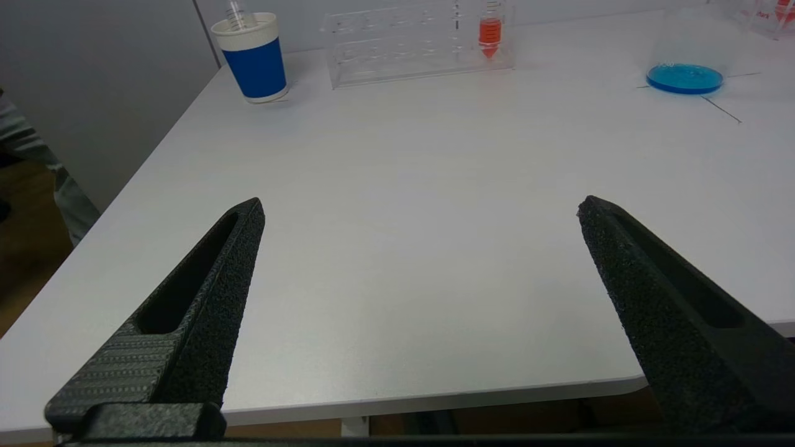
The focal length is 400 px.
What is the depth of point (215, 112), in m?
0.520
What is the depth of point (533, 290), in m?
0.254
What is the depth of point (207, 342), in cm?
8.2
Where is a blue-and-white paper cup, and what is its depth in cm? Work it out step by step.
Pixel: (249, 44)
Edges: (244, 28), (261, 102)
Apparent size = sqrt((261 - 244)^2 + (102 - 28)^2) = 76 px
Actual size ≈ 8.9 cm
Distance = focal length * actual size / apparent size = 400 * 8.9 / 76 = 46.8 cm
